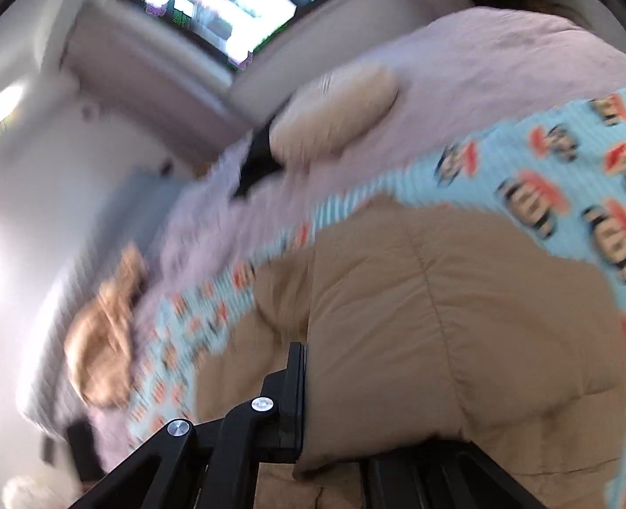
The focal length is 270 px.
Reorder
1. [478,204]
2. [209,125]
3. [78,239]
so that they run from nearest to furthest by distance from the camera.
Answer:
[478,204] → [78,239] → [209,125]

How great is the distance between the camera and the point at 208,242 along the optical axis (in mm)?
960

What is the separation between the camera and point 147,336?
2.686ft

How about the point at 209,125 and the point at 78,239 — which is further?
the point at 209,125

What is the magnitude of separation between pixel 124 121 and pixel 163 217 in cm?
113.3

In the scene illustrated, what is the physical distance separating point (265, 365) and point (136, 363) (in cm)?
71.2

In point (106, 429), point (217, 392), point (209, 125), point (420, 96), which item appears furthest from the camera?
point (209, 125)

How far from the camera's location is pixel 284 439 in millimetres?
65

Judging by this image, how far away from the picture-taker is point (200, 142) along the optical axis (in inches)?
72.62

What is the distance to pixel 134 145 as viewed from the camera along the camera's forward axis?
169.5cm

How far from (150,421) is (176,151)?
6.731ft

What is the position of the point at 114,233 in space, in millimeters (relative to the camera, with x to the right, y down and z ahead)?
(-1085, -145, 1194)

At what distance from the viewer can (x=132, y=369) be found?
2.360ft

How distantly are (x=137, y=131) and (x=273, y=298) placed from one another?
7.321 feet

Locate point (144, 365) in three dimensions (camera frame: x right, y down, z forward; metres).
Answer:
(-0.562, 0.356, 0.716)

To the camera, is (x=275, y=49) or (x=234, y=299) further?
(x=275, y=49)

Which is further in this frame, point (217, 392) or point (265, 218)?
point (265, 218)

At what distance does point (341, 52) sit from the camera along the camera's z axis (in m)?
1.29

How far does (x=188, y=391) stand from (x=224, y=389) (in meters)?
0.23

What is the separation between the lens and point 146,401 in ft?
1.94

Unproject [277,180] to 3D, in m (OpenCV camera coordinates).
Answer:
(-0.107, -0.227, 0.794)

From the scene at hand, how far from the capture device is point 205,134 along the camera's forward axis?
70.16 inches

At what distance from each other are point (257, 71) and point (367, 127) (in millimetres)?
1414
